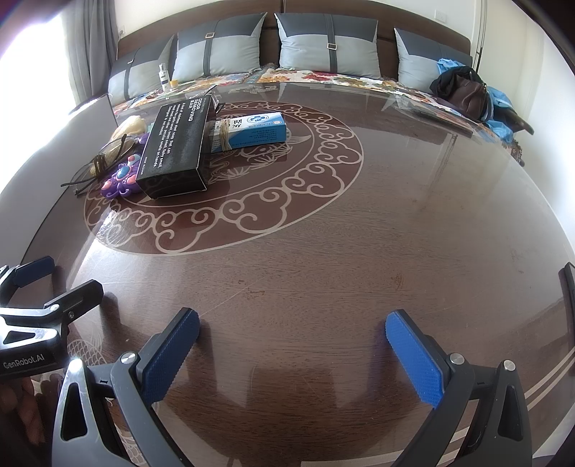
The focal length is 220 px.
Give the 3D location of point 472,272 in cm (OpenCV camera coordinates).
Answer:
(13.9, 2.0, 12.7)

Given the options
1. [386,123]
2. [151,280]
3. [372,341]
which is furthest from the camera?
[386,123]

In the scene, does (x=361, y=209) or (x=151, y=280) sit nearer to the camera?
(x=151, y=280)

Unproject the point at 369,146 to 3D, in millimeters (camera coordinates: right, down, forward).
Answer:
(91, -117, 227)

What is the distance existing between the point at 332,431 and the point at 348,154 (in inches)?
9.19

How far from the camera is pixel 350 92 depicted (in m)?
0.387

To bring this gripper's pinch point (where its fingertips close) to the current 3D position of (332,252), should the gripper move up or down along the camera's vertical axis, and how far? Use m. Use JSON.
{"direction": "up", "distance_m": 0.033}

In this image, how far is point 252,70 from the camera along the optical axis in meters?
0.869

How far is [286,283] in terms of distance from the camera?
127 millimetres

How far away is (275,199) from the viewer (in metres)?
0.168

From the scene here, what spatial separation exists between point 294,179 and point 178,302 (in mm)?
134

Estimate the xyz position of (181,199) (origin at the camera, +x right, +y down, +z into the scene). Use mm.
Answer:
(-94, -41, 171)

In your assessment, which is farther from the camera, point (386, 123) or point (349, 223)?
point (386, 123)

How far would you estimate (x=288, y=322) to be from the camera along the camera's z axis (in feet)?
0.370

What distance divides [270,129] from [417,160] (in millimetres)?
171

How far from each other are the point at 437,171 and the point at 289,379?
25.5 centimetres

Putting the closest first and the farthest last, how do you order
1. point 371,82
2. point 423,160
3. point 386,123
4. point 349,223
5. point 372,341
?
point 372,341 → point 349,223 → point 423,160 → point 386,123 → point 371,82

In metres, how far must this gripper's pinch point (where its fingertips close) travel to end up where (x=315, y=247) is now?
0.041

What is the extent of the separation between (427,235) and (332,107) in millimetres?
278

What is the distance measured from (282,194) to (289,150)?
0.072 m

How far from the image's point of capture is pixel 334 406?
86mm

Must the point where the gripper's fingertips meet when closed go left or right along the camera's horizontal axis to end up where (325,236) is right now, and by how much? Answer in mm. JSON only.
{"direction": "right", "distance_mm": 21}

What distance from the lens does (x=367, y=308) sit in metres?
0.117

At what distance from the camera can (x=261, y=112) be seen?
29.1 centimetres

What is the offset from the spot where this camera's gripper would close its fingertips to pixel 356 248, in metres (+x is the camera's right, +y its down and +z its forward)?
(0.042, -0.035, 0.012)

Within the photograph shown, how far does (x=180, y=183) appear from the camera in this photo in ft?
0.514
